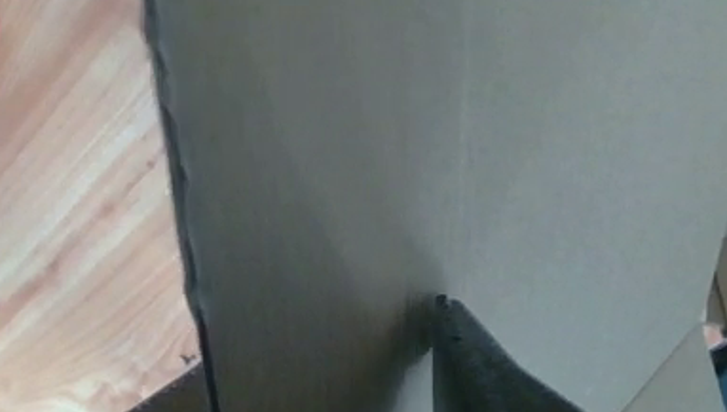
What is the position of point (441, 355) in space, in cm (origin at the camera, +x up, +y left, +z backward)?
(-2.1, -1.1, -11.4)

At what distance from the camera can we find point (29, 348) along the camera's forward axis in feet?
1.537

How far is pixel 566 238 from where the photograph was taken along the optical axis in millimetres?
192

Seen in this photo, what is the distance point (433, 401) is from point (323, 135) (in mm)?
57

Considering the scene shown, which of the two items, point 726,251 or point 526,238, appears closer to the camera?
point 526,238

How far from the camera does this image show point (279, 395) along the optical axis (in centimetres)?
9.3

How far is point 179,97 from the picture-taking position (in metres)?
0.071

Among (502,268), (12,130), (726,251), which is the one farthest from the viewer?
(12,130)

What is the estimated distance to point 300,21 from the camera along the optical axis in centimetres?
9.1

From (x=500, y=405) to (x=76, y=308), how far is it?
1.295 ft

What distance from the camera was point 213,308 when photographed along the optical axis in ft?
0.261

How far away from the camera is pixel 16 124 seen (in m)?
0.386

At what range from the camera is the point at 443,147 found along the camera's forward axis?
13.4 cm

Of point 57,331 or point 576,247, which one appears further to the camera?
point 57,331

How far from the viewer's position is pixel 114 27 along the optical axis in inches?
13.83

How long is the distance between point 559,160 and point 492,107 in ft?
0.118

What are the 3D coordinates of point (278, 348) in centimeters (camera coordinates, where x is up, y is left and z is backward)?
(-1.6, 1.0, -9.1)

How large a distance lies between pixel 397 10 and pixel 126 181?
306 millimetres

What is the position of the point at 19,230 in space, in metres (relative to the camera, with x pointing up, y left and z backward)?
(-0.013, 0.176, -0.421)

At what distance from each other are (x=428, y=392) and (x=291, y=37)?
81 mm

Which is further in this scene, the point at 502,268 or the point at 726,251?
the point at 726,251

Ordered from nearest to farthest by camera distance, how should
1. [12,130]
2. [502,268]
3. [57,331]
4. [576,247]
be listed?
[502,268] → [576,247] → [12,130] → [57,331]

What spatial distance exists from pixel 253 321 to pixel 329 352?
2.2 centimetres
